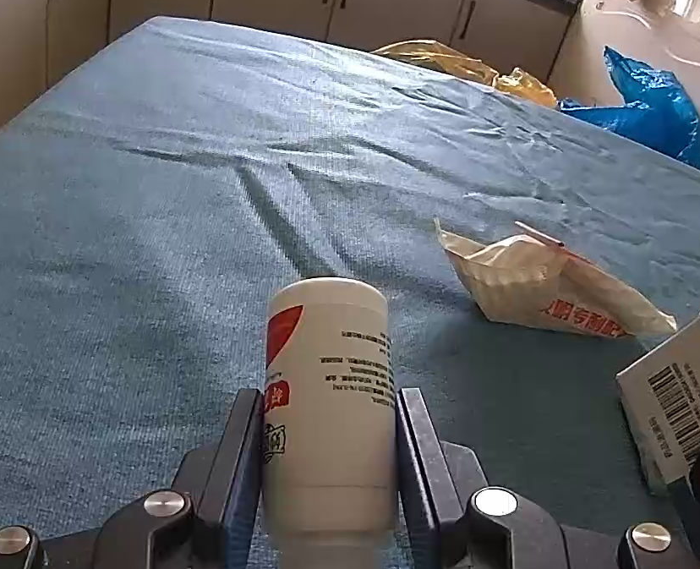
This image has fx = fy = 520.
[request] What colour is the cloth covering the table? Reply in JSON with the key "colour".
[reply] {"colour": "blue"}
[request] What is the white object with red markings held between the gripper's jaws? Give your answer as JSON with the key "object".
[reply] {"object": "bottle"}
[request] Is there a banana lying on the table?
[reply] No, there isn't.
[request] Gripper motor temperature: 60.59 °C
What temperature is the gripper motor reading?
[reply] The gripper motor is reading 60.59 °C.
[request] Can you measure the blue table located at column 131, row 248 to the white wrapper located at column 537, row 287, in inches? A rough figure will do. Say it as you would aloud.
[reply] Seven inches
